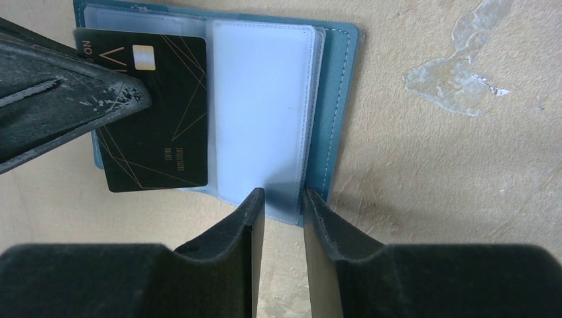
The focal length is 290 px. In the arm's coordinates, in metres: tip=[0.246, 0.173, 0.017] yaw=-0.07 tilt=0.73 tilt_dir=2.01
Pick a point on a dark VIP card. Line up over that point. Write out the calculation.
Dark VIP card: at (153, 142)
Spot straight below the gripper: (284, 191)
Error right in the image ≈ -0.066 m
Error up in the image ≈ 0.025 m
Image right, in the arm's axes = (cos(yaw), sin(yaw)) = (cos(-0.07), sin(-0.07)) = (0.998, -0.070)
Image up, in the arm's axes = (-sin(yaw), cos(yaw)) = (0.070, 0.998)
Move = error right * image right + error up * image up = -0.066 * (0.998, -0.070) + 0.025 * (0.070, 0.998) = (-0.064, 0.030) m
Target = tip + move = (0.246, 0.173) + (-0.064, 0.030) = (0.182, 0.203) m
Distance to move = sqrt((-0.064)^2 + 0.030^2) = 0.071 m
Already lined up (within 0.02 m)? 0.071 >= 0.02, so no
